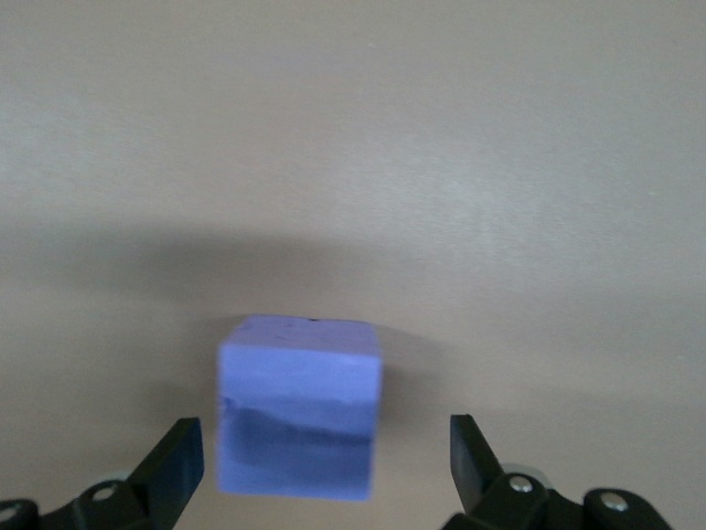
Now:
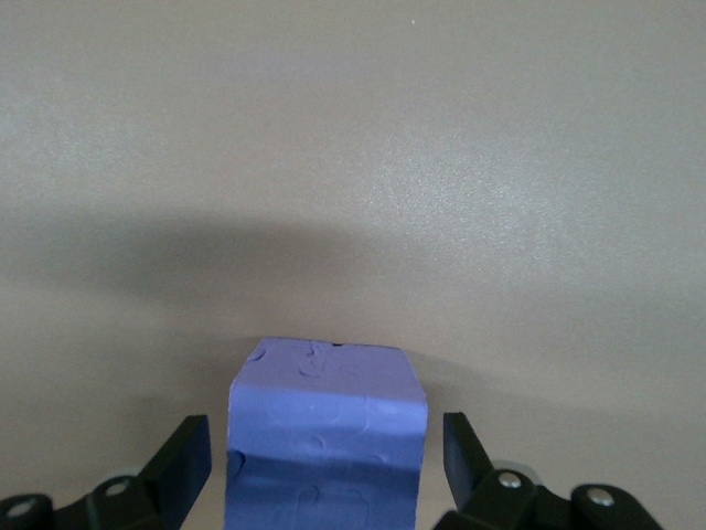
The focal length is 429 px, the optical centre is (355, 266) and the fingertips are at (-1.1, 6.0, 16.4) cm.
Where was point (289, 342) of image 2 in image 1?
[272, 318]
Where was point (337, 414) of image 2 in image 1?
[306, 365]
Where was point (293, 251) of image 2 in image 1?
[278, 248]
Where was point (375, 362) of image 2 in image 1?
[345, 332]
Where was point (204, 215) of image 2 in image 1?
[199, 216]
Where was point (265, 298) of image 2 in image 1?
[253, 289]
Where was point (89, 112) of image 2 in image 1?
[100, 125]
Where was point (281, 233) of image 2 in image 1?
[267, 234]
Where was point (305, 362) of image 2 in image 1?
[283, 331]
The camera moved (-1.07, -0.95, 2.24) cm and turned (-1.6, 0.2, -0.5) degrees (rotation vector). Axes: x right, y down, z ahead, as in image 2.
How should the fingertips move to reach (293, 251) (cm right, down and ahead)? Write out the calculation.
Same point in image 1: (278, 248)
Lens distortion: small
Corrected for the turn = (278, 248) rotated by (1.6, -0.2, 0.5) degrees = (277, 235)
Parallax in x = 277 − 293 = -16 px
Pixels from centre = 277 − 355 = -78 px
Depth = (focal length × move right − pixels from centre × move ahead) ÷ parallax = (429 × (-1.07) − (-78) × 2.24) ÷ (-16) = (-459.03 − (-174.72)) ÷ (-16) = -284.31 ÷ (-16) = 17.8 cm
Right of the camera = (x − centre x) × depth ÷ focal length = (293 − 355) × 17.8 ÷ 429 = -2.6 cm
Down from the camera = (y − centre y) × depth ÷ focal length = (251 − 266) × 17.8 ÷ 429 = -0.6 cm
From the fingertips = (right, down, depth) − fingertips = (-2.6, -0.6, 17.8) − (-1.1, 6.0, 16.4) = (-1.5, -6.6, 1.4) cm
Between the fingers? no
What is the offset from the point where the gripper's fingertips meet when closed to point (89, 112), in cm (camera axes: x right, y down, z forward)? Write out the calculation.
Same point in image 1: (100, 125)
Lens distortion: small
Corrected for the turn = (100, 125) rotated by (1.6, -0.2, 0.5) degrees = (97, 109)
Parallax in x = 97 − 89 = 8 px, too small to triangulate
Estimated depth ≈ 16.9 cm
Right of the camera ≈ -10.6 cm
Down from the camera ≈ -6.2 cm
From the fingertips = (right, down, depth) − fingertips = (-10.6, -6.2, 16.9) − (-1.1, 6.0, 16.4) = (-9.5, -12.2, 0.5) cm
Between the fingers? no
